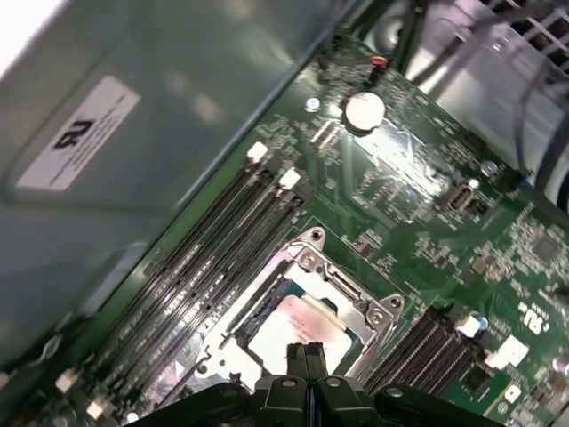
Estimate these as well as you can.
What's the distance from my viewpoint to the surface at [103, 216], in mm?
About 119 mm.

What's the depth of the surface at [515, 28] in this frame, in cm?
About 19.6 cm.

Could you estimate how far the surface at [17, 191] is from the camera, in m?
About 0.073 m.

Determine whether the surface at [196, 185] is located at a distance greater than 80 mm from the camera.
Yes.

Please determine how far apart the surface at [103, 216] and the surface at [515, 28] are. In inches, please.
About 9.1 in.

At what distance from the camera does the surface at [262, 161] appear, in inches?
About 7.0 in.

